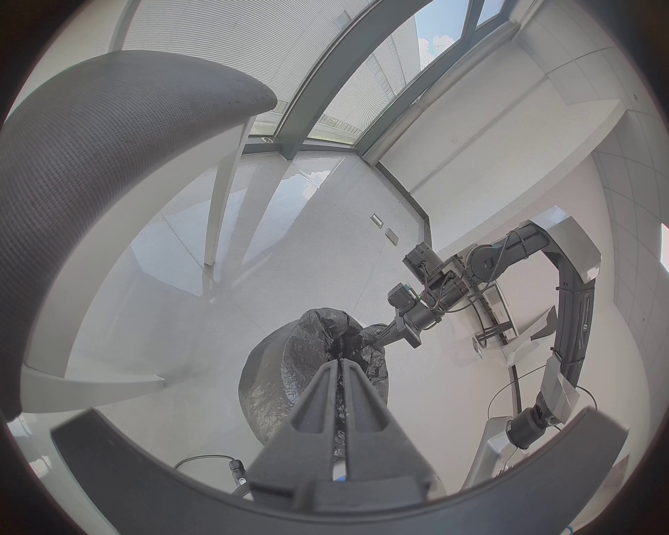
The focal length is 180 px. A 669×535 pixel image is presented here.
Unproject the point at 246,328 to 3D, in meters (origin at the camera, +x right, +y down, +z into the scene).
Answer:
(-0.233, 0.158, 0.435)

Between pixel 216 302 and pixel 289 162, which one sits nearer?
pixel 216 302

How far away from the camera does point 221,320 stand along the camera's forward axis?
40.0 cm

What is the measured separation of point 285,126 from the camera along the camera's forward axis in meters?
0.831

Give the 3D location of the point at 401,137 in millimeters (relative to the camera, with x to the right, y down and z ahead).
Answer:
(858, -1688, 1920)

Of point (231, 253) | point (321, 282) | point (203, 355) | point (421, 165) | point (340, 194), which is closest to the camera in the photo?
point (203, 355)

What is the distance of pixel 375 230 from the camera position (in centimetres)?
117.3

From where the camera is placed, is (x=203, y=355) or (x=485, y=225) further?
(x=485, y=225)

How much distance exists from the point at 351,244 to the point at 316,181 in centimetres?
45.7

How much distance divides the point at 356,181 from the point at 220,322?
144.1cm

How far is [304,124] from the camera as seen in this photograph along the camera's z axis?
0.793m

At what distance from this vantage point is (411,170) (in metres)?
2.103

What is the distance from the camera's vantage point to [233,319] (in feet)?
1.388

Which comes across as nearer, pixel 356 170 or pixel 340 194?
pixel 340 194

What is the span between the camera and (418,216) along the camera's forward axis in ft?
7.357

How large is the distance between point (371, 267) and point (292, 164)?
75.4 centimetres

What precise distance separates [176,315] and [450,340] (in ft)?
4.964

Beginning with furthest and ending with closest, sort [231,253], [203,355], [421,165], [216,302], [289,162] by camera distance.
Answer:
[421,165], [289,162], [231,253], [216,302], [203,355]

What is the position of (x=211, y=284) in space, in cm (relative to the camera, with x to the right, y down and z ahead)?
(-33.1, 4.1, 42.5)

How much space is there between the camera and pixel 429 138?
1787 millimetres

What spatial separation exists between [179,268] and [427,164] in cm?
262.2

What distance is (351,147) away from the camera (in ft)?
5.899

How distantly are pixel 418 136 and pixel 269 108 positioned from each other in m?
2.492
